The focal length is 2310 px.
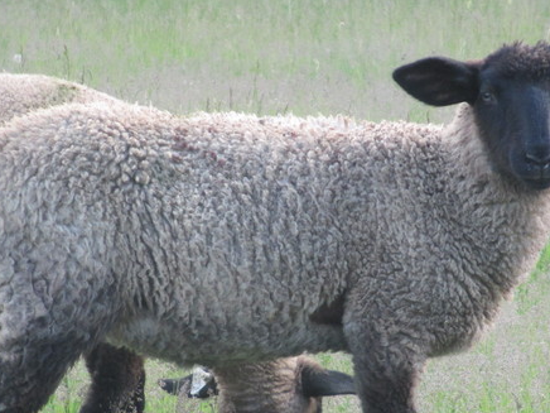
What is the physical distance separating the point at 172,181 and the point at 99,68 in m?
16.8

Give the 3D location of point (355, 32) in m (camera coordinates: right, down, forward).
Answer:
(1.07, -2.33, 31.00)

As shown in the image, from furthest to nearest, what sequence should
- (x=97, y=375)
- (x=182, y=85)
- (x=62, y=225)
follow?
(x=182, y=85) → (x=97, y=375) → (x=62, y=225)

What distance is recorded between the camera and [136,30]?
30.6 metres

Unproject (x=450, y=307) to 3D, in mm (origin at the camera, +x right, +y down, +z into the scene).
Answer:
(749, 430, 9847)

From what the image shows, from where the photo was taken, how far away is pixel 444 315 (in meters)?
9.81

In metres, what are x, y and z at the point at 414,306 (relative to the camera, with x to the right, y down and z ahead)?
(0.58, 0.42, 9.70)

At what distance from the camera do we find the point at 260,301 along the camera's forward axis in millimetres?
9706

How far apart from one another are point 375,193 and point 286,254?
0.58 m

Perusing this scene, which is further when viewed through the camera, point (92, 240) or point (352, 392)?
point (352, 392)

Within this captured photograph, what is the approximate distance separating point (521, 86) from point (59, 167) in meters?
2.20

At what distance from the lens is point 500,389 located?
1319 centimetres

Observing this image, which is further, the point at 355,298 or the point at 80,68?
the point at 80,68

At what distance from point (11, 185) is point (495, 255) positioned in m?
2.26

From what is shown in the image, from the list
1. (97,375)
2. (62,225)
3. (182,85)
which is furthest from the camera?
(182,85)

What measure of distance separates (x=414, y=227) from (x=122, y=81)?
15.5 m

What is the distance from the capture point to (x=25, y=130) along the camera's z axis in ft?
31.7

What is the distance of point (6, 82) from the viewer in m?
12.0

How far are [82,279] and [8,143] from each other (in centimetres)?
82

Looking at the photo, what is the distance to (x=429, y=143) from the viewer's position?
35.4ft

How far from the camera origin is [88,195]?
930 cm

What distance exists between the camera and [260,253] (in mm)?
9701

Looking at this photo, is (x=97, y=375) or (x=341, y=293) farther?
(x=97, y=375)
